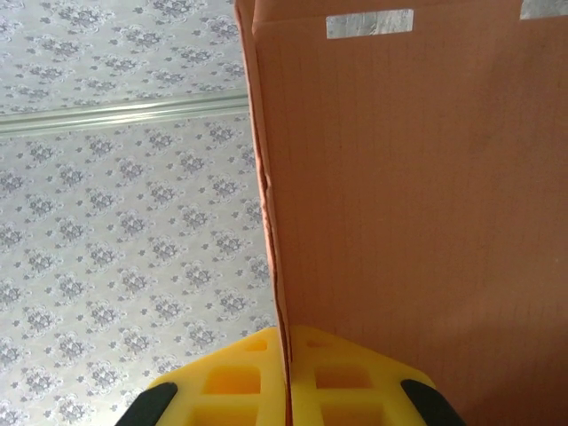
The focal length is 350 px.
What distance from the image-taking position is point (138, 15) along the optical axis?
0.483m

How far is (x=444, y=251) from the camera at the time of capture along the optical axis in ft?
0.298

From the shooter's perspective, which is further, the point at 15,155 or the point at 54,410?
the point at 15,155

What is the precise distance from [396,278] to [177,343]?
66.2 centimetres

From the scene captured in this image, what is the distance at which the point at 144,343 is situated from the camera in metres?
0.666

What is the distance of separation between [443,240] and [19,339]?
84.7cm

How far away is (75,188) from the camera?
71.9cm

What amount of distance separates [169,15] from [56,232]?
1.623 feet

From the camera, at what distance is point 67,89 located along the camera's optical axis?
0.644 m

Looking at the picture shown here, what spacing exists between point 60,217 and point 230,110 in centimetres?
41.6

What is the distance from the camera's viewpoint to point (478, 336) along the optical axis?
3.76 inches

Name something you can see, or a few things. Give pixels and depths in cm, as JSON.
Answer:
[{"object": "box", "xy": [408, 222], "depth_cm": 8.9}]

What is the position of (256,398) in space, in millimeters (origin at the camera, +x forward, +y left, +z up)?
(59, 5, -32)

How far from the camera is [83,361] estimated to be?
2.178 ft

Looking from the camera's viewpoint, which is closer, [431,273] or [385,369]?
[385,369]

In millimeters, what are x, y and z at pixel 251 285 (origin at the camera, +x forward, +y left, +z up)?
(676, 65, -140)

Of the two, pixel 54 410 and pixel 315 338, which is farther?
pixel 54 410

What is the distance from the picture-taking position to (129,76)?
2.055 ft
